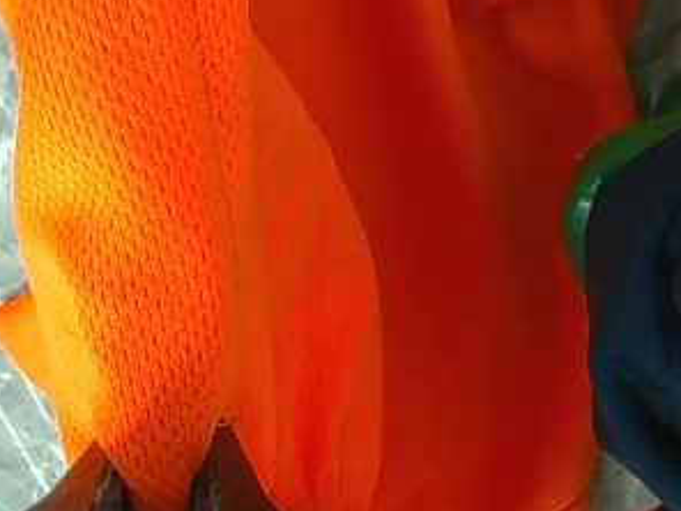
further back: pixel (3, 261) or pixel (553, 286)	Pixel (3, 261)
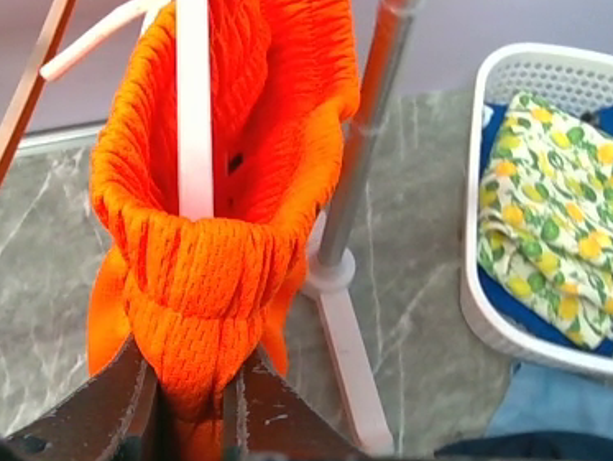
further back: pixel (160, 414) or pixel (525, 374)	Pixel (525, 374)
